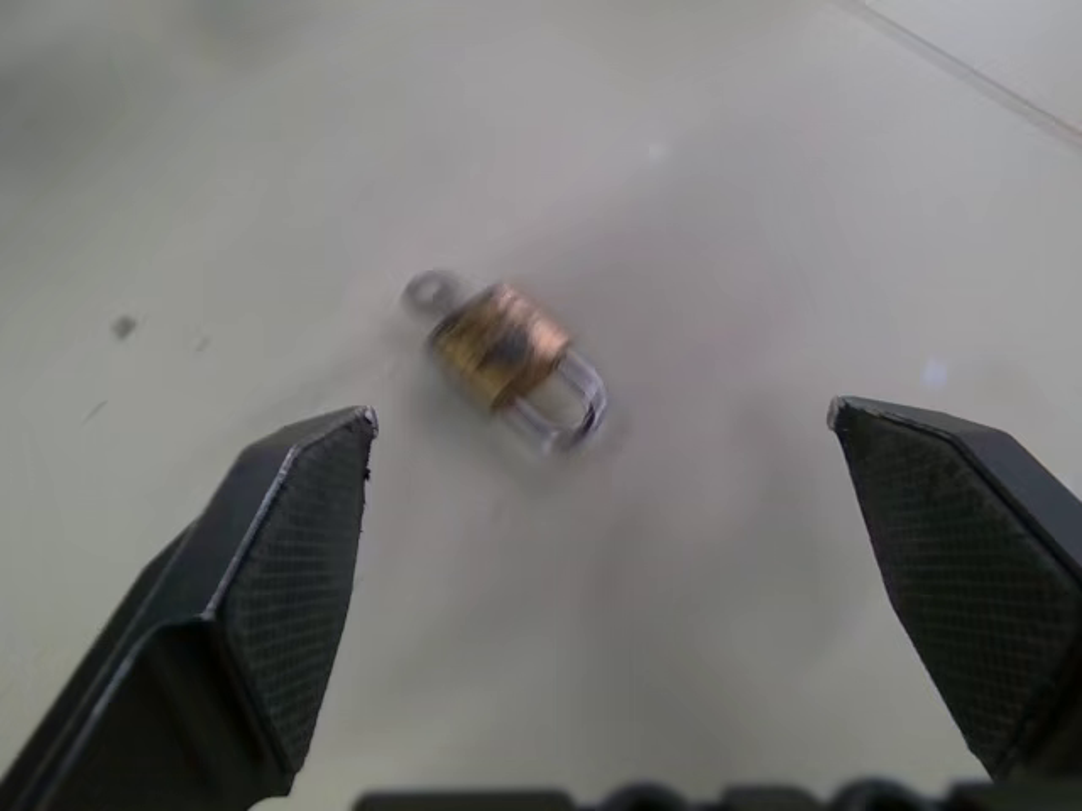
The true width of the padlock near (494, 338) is 25 millimetres.
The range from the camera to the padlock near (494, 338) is 148 millimetres.
